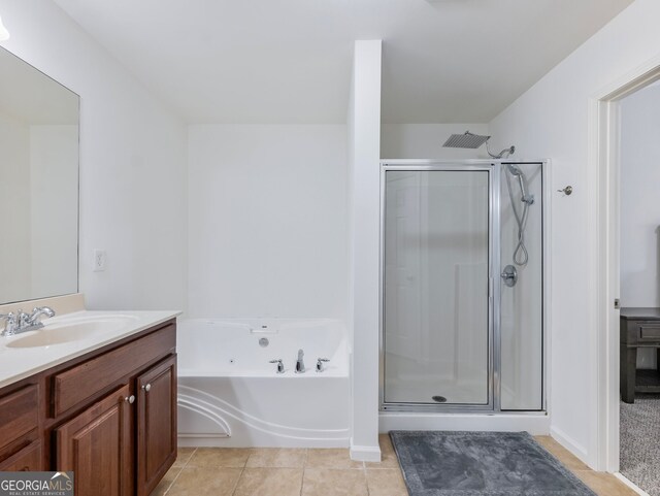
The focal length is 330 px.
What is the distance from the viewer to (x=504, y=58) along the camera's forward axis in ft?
6.89

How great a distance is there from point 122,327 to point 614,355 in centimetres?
249

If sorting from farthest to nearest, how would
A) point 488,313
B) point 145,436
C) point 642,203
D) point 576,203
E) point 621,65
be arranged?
point 642,203 → point 488,313 → point 576,203 → point 621,65 → point 145,436

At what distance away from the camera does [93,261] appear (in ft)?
6.25

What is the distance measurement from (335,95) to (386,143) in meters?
0.89

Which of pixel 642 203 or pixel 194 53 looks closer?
pixel 194 53

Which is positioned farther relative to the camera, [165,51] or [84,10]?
[165,51]

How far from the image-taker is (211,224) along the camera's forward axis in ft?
10.5

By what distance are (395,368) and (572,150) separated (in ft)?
5.98

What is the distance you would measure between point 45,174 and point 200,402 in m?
1.53

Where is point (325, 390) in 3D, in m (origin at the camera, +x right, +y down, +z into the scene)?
(-0.03, 0.90, 2.06)

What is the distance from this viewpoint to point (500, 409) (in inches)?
89.3

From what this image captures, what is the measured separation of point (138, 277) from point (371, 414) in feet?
6.11

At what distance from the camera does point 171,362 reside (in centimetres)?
166

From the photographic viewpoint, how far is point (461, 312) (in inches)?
95.2

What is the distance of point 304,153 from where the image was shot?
3.18 meters

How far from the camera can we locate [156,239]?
2615 millimetres

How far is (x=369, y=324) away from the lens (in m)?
1.97

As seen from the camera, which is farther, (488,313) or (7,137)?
(488,313)

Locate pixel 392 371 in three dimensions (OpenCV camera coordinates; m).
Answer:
(0.44, 0.88, 2.31)

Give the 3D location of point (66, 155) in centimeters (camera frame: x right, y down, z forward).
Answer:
(-139, -49, 173)

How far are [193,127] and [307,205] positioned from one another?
1.36 metres

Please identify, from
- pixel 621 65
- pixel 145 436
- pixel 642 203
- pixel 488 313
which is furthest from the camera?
pixel 642 203
